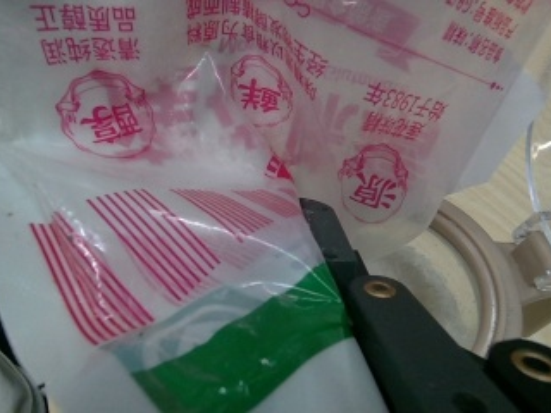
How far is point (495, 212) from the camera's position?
0.756 feet

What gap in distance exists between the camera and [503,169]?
246 millimetres

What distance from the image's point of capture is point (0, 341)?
0.291 metres

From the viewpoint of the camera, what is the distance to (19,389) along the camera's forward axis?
0.885 ft

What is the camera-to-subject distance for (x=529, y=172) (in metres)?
0.242
